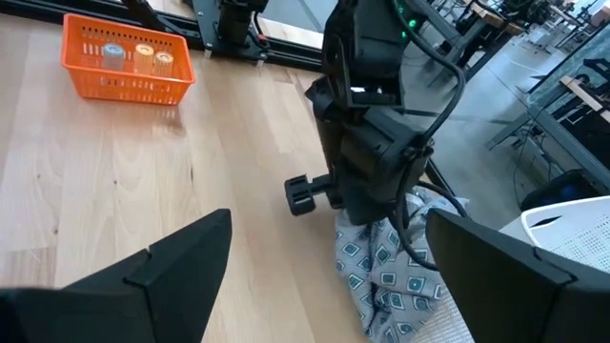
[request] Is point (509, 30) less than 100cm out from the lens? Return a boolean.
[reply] False
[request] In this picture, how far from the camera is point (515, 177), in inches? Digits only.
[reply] 111.2
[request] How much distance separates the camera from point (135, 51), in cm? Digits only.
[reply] 42.0
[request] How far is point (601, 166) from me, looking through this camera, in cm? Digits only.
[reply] 237.2
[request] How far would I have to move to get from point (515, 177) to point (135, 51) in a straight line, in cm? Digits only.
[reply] 325.7
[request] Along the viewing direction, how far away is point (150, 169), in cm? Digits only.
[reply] 38.5
